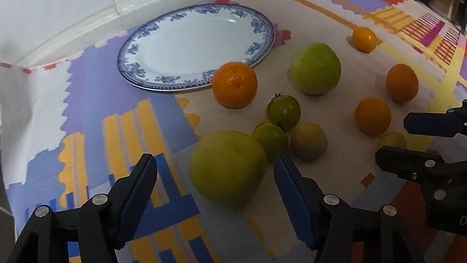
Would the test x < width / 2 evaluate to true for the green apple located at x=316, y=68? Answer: no
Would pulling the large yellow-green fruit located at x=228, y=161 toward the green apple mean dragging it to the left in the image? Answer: no
